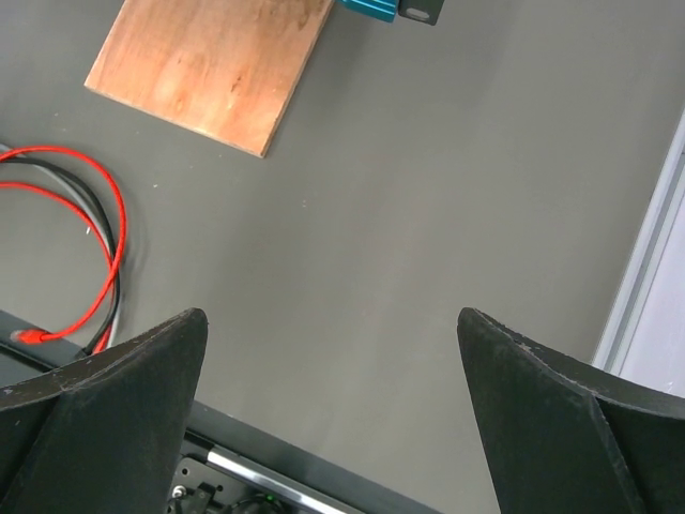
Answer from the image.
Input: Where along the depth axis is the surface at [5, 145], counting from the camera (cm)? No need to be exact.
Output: The camera is 48 centimetres from the surface at [5, 145].
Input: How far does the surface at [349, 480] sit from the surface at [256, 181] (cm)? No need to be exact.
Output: Best guess: 34 centimetres.
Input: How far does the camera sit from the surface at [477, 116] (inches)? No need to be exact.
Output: I'd say 18 inches.
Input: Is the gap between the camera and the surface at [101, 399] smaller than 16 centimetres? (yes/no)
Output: yes
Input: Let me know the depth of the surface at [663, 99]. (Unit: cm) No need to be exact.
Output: Around 46 centimetres.
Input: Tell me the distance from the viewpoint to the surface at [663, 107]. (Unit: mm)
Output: The camera is 463 millimetres from the surface at [663, 107].
